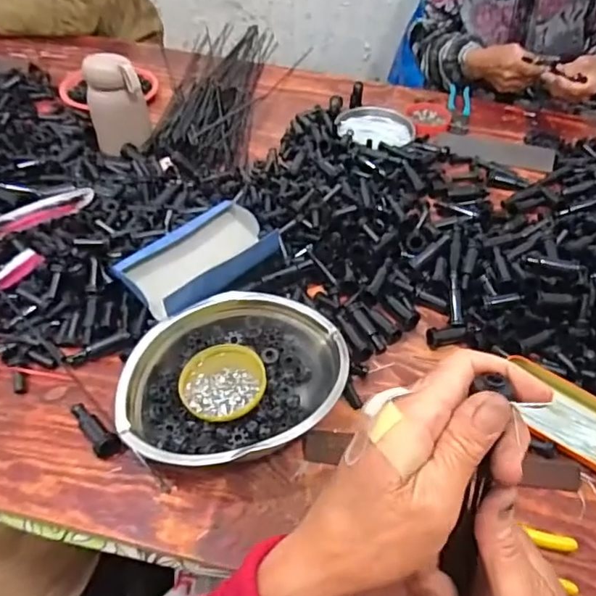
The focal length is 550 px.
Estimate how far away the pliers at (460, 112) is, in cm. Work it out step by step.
Opposite edges: (458, 86), (460, 134)
Real span across the view ~ 8.8 cm
Span in pixels = sqrt((460 - 458)**2 + (134 - 86)**2) = 48 px
Distance = focal length * real span / span in pixels = 550 * 8.8 / 48 = 100.8 cm
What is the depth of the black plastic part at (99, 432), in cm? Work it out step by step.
Opposite edges: (80, 403), (112, 456)
Real span across the view ~ 6.0 cm
Span in pixels = sqrt((112 - 80)**2 + (456 - 403)**2) = 62 px
Distance = focal length * real span / span in pixels = 550 * 6.0 / 62 = 53.2 cm
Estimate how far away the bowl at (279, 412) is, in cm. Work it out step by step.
Opposite edges: (119, 377), (350, 376)
Real span across the view ~ 22.9 cm
Span in pixels = sqrt((350 - 119)**2 + (377 - 376)**2) = 231 px
Distance = focal length * real span / span in pixels = 550 * 22.9 / 231 = 54.5 cm
